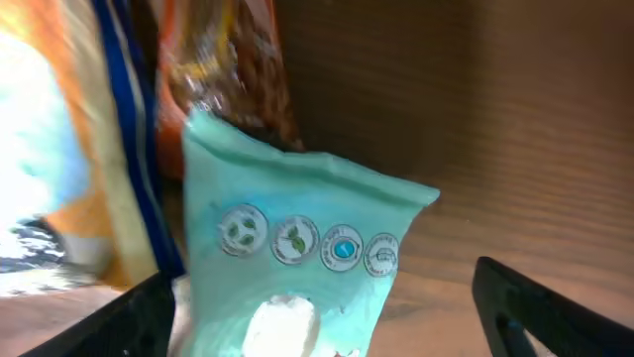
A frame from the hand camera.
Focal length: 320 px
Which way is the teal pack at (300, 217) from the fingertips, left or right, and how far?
Left by 0.4 centimeters
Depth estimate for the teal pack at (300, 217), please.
About 9.8 centimeters
